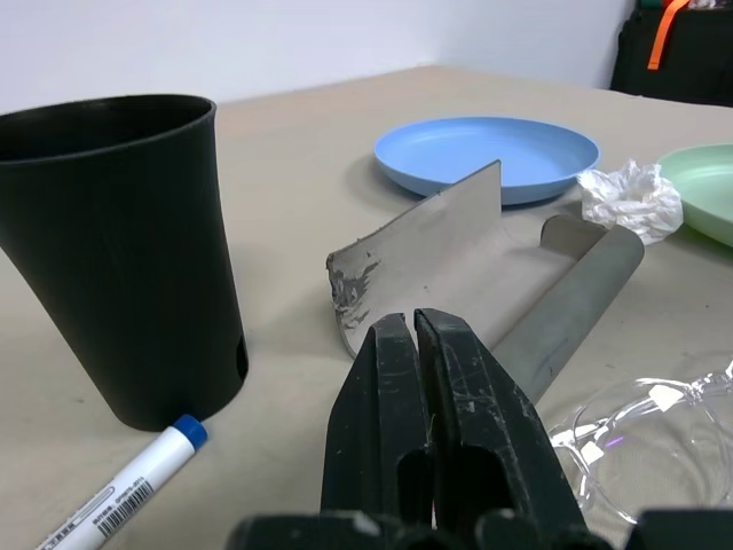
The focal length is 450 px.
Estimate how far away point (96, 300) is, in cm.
13.1
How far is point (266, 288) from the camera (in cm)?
25.4
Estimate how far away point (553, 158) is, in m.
0.393
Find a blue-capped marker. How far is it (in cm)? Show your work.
Position in the image: (127, 490)
Endpoints: (112, 479), (140, 508)
Apparent span = √((140 − 112)² + (508 − 479)²) = 40 px
Actual span ≈ 1.3 cm
Depth = focal length × actual span / apparent span = 450 × 1.3 / 40 = 14.6 cm
